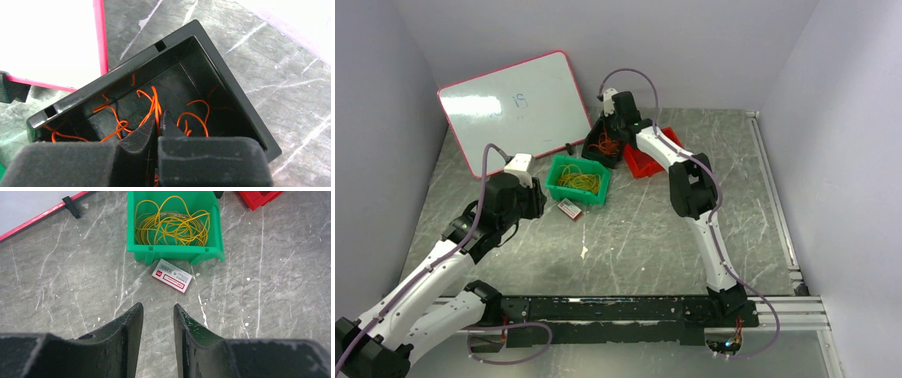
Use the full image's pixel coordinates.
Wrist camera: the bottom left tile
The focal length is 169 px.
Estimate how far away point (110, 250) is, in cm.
32.2
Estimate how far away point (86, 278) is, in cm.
30.6
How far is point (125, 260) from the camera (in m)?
0.32
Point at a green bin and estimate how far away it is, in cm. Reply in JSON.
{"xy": [175, 253], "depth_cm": 28.3}
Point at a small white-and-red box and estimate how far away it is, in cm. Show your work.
Pixel: (171, 275)
Endpoints: (156, 267), (188, 284)
Apparent size = sqrt((188 - 156)^2 + (284 - 267)^2) = 36 px
Physical size ≈ 6.8 cm
Distance = focal length * physical size / apparent size = 169 * 6.8 / 36 = 31.9 cm
